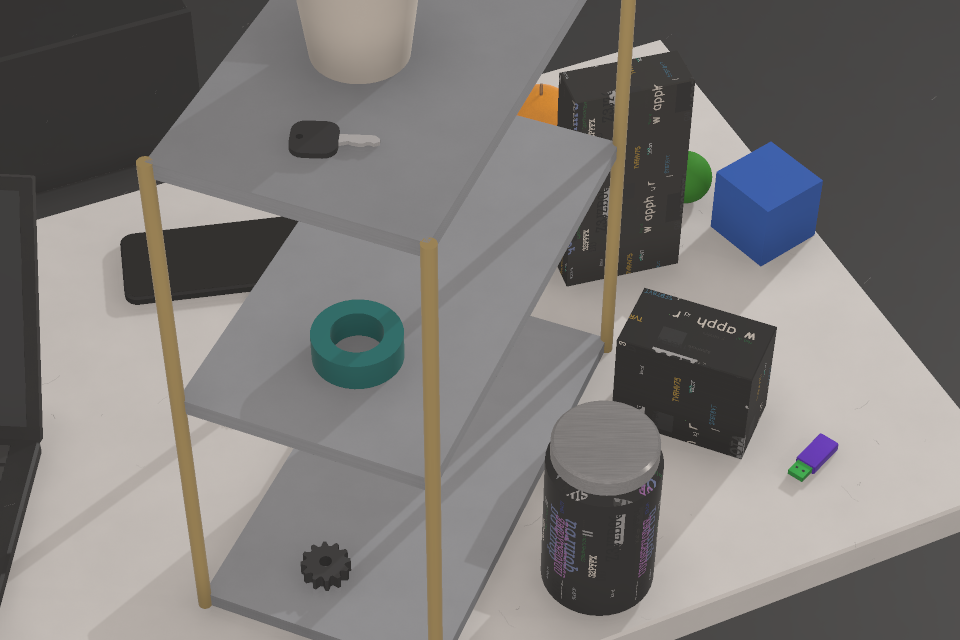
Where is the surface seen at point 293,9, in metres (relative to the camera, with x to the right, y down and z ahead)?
(-0.105, -0.175, 1.251)

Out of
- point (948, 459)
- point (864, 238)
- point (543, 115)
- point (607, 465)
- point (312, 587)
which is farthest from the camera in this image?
point (864, 238)

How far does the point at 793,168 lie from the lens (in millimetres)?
1645

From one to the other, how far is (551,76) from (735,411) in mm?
425

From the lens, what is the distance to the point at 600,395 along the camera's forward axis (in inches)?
61.42

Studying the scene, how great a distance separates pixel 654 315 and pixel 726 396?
0.244ft

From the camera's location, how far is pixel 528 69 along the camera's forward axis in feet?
3.99

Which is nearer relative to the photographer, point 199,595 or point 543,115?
point 199,595

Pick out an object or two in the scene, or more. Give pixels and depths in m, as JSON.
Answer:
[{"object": "jar", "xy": [601, 507], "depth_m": 1.342}, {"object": "box", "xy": [644, 162], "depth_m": 1.568}]

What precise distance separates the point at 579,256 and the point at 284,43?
1.441 feet

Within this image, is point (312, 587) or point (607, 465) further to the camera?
point (312, 587)

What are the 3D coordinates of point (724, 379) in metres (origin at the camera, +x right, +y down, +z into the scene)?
(0.162, 0.039, 1.471)

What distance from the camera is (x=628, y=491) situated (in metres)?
1.34

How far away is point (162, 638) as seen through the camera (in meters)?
1.41

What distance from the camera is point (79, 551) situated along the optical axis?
146.1cm

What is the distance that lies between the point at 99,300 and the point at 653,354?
0.42 metres

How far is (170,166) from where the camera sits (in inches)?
45.61

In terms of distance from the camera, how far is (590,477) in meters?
1.33
